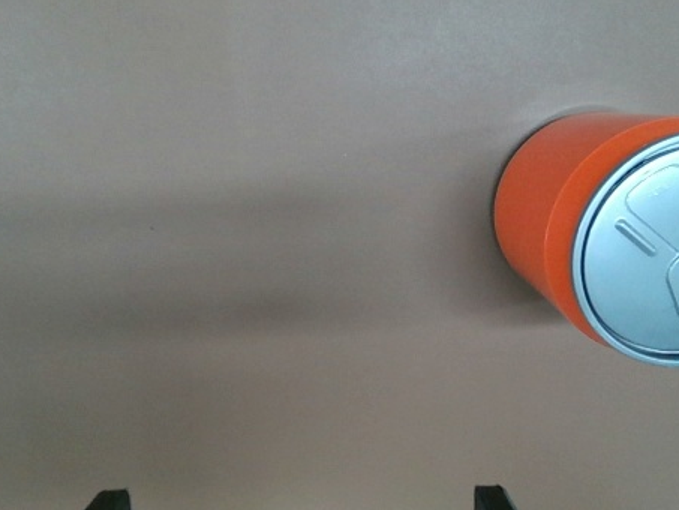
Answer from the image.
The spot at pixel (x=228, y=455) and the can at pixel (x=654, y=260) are 50 centimeters apart.
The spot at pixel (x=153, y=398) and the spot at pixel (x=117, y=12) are 40 centimeters apart.
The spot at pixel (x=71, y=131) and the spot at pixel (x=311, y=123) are 24 centimeters apart.
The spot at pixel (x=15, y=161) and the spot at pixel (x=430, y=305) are 45 centimeters apart.
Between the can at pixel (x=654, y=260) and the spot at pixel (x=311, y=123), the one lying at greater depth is the spot at pixel (x=311, y=123).
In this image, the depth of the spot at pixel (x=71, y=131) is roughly 59 centimeters.
